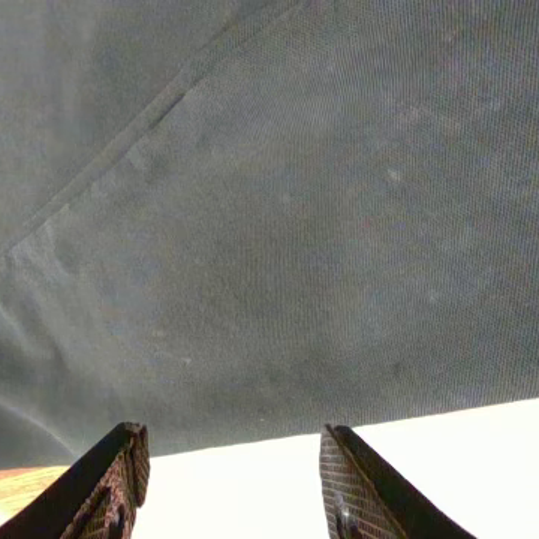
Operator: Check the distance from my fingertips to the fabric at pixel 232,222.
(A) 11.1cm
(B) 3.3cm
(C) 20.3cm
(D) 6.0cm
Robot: A
